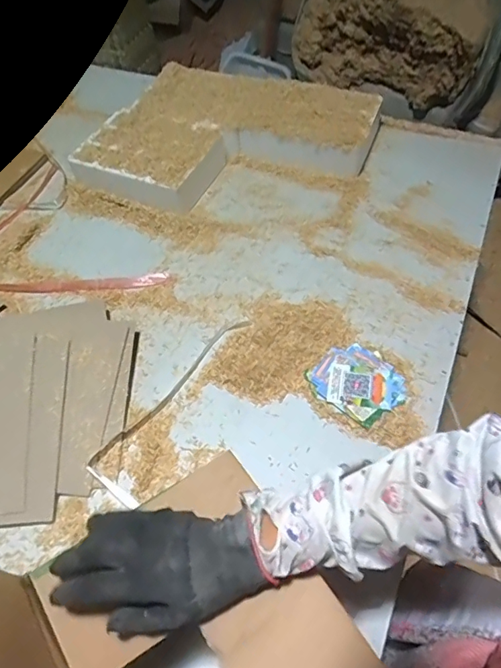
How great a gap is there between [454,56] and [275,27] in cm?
114.8

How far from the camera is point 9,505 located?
1.934 ft

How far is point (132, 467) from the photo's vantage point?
0.624 metres

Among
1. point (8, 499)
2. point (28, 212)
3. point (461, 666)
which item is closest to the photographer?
point (461, 666)

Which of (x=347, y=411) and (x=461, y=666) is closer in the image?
(x=461, y=666)

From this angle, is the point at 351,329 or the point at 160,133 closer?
the point at 351,329

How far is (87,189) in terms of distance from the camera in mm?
944

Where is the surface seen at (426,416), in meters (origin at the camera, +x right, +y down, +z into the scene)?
(0.231, 0.109, 0.637)

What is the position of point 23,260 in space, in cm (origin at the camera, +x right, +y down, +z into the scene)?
(-40.3, -13.1, 86.5)

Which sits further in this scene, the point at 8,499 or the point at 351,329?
the point at 351,329

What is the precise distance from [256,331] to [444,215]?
1.429 feet

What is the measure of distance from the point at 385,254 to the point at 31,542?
659mm

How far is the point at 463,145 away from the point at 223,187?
486 mm

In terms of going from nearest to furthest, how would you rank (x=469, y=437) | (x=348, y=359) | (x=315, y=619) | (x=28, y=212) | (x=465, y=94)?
1. (x=469, y=437)
2. (x=315, y=619)
3. (x=348, y=359)
4. (x=28, y=212)
5. (x=465, y=94)

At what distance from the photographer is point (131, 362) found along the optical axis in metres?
0.703

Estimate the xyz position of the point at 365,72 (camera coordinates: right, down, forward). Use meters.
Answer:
(0.399, -0.905, 1.683)

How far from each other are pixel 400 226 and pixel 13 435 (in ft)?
2.244

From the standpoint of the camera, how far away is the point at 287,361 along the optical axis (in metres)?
0.689

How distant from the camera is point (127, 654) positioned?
377mm

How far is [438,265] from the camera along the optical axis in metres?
0.798

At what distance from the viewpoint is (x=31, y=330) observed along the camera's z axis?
704 millimetres

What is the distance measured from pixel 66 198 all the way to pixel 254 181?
368 mm

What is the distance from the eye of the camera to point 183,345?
2.402 feet
